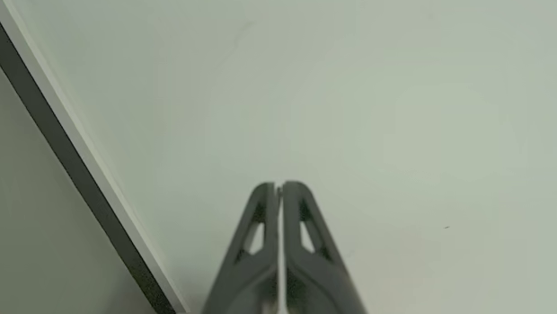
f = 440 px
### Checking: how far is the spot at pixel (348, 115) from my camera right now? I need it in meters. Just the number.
0.651

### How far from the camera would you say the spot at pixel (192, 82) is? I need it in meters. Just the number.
0.643

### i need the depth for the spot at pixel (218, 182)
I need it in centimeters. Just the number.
73.3

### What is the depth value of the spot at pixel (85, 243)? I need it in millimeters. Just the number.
755

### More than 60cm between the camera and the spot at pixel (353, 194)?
yes

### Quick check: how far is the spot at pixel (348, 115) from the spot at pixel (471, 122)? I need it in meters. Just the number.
0.179

